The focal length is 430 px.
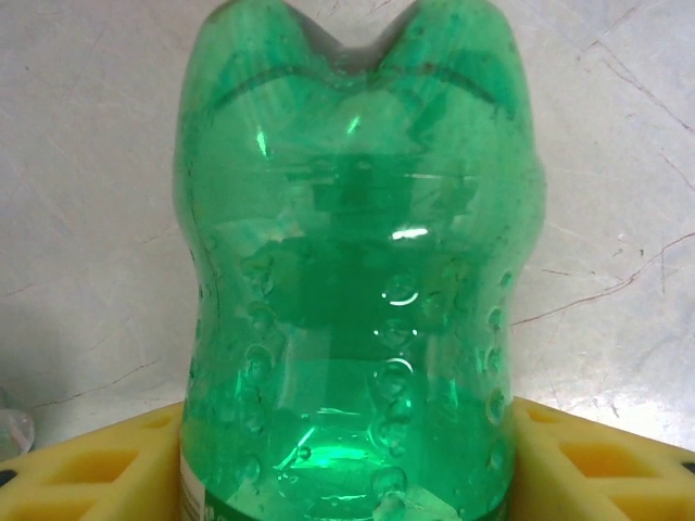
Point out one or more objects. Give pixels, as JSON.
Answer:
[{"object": "green plastic bottle", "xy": [358, 271]}]

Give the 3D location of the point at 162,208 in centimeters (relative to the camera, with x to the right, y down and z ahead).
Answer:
(-4.8, -1.4, 11.4)

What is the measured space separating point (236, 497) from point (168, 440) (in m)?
0.02

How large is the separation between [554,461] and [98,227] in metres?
0.12

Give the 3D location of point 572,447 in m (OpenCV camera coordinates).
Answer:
(0.038, 0.030, 0.069)

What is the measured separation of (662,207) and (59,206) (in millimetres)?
157

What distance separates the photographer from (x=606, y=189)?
104 millimetres

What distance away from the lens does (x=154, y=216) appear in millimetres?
114

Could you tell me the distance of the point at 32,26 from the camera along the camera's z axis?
11.2cm

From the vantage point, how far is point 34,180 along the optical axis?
11.6 centimetres

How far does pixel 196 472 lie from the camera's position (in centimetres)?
6.6

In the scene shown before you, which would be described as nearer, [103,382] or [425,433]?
[425,433]

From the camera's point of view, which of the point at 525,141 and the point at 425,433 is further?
the point at 525,141

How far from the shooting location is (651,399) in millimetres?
108

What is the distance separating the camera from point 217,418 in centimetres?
6.6

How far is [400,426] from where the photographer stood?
6.2 centimetres

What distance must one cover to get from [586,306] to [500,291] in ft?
0.08
